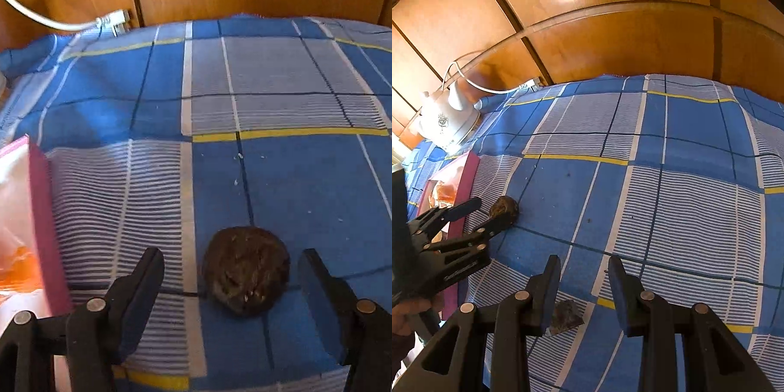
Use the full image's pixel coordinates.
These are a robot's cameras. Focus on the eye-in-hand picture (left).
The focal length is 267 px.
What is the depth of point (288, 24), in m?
0.294
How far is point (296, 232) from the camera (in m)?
0.152
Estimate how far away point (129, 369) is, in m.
0.099
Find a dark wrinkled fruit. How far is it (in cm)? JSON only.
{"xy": [246, 270], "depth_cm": 11.7}
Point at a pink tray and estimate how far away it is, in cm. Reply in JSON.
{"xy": [44, 222], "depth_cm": 12.8}
